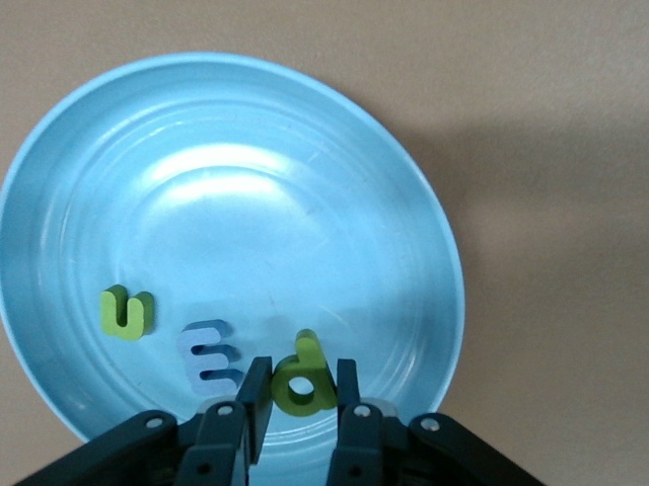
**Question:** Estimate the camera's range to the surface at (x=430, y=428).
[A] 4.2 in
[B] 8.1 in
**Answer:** A

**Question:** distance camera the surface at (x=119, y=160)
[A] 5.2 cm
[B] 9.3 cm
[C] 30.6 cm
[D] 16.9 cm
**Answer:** D

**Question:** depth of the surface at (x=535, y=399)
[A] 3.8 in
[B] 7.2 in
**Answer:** B

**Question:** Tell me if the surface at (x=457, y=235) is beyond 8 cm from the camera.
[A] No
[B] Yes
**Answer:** B

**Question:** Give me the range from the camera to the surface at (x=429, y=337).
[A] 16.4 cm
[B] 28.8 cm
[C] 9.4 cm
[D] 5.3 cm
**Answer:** A

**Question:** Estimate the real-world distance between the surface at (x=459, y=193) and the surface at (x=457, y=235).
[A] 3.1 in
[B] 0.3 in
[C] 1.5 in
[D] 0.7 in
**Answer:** D

